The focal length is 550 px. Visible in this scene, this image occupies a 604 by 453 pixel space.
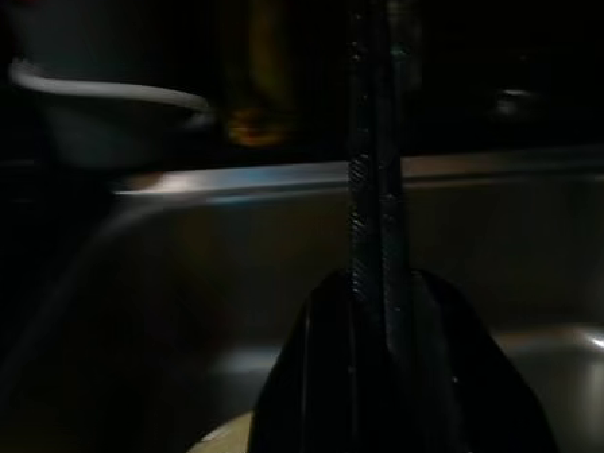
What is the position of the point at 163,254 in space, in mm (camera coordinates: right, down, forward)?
(-114, 22, 465)

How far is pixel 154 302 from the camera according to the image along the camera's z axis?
0.465 m

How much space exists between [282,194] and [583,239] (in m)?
0.261

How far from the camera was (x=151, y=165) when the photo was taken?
1.599ft

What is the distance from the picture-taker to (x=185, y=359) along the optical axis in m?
0.511

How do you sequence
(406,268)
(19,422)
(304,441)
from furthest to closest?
1. (19,422)
2. (406,268)
3. (304,441)

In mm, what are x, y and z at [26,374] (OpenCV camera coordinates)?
(-155, 83, 323)

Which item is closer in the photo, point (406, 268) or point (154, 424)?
point (406, 268)

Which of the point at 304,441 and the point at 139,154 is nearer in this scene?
the point at 304,441

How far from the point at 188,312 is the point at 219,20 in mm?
249

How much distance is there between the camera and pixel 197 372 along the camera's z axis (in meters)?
0.519

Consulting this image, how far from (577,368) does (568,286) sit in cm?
7.6

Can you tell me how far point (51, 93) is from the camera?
17.47 inches

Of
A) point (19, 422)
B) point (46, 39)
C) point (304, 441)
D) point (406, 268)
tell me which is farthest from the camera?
point (46, 39)

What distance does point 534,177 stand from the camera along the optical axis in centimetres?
45.0

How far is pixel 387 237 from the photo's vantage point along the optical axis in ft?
0.331

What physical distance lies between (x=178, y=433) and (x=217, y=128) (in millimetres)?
266

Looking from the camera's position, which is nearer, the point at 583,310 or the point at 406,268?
the point at 406,268

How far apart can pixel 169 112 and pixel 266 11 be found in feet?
0.381

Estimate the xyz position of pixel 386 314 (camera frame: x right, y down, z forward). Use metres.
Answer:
(0.014, 0.014, 0.090)

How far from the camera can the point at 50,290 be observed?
0.368 meters

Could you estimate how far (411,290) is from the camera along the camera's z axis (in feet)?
0.306

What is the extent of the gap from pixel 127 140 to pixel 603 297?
0.436 m
